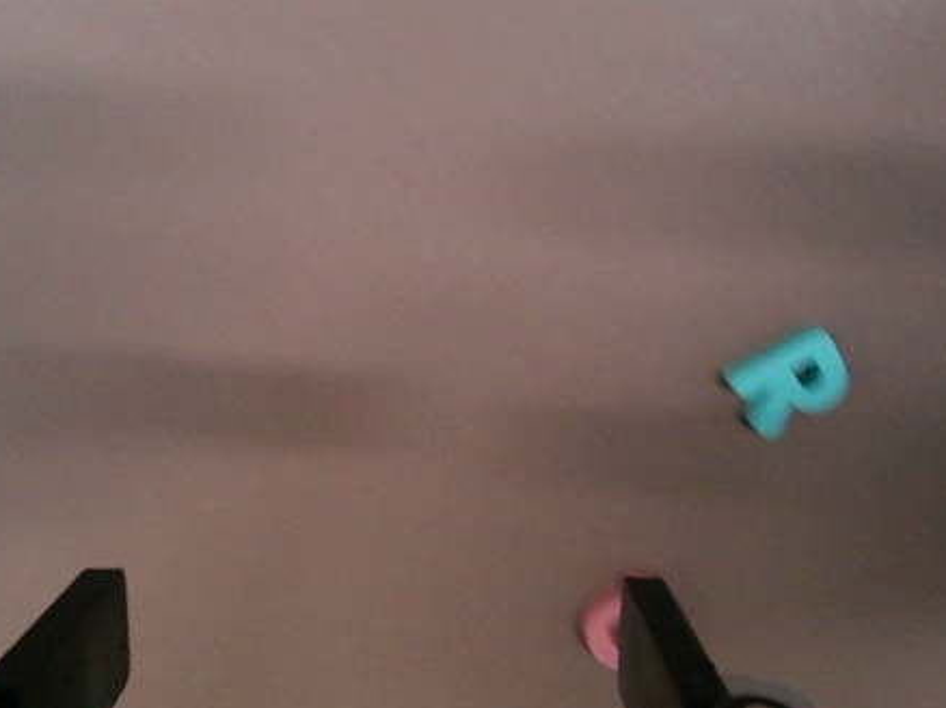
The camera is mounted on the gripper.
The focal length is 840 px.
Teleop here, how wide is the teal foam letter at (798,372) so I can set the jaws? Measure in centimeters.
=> 3.4 cm
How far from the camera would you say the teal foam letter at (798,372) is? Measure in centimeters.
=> 27.7 cm
